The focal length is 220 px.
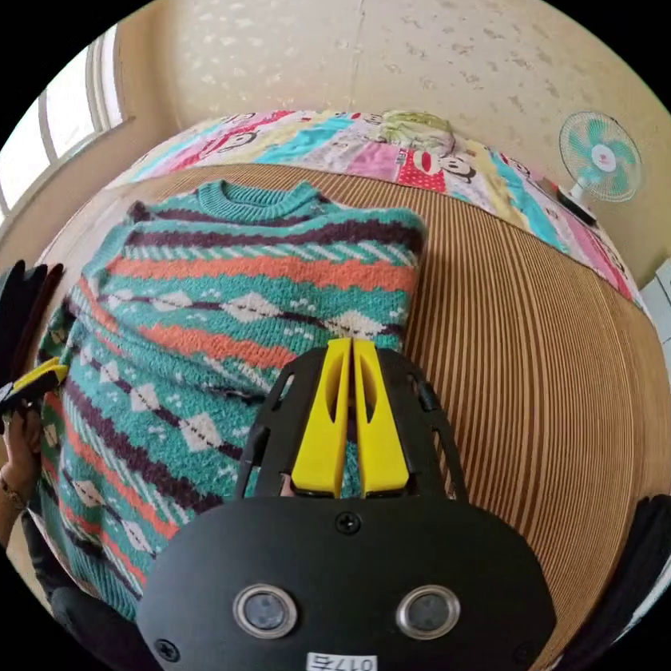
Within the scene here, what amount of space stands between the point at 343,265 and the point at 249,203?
0.242 m

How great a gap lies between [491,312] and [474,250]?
0.125m

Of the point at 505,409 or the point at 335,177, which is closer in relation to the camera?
the point at 505,409

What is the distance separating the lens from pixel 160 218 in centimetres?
29.2

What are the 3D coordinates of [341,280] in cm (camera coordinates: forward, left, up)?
(20.2, -0.5, 5.0)

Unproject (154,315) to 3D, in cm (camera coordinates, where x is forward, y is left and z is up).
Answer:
(19.6, 19.4, 2.4)

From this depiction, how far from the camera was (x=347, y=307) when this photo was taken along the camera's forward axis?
0.193m

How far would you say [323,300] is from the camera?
197 millimetres

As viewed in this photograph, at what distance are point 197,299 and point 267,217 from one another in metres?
0.161

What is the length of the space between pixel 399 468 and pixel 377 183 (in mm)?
505

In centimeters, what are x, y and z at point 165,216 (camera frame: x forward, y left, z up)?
(29.4, 29.5, 20.8)

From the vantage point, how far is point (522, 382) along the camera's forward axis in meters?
0.203

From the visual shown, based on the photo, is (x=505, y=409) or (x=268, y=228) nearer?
(x=505, y=409)

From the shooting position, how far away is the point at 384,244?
8.30 inches

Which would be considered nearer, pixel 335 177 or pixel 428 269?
pixel 428 269

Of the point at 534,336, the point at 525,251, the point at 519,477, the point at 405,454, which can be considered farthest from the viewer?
the point at 525,251

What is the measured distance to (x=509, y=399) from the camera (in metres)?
0.193

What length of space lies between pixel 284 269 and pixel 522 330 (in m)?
0.307

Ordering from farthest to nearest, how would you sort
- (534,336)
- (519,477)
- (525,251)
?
1. (525,251)
2. (534,336)
3. (519,477)

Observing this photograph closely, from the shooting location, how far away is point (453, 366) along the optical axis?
0.212 metres

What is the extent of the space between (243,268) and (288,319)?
0.286 ft

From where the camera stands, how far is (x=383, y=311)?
0.615 feet

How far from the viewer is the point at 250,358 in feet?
0.547
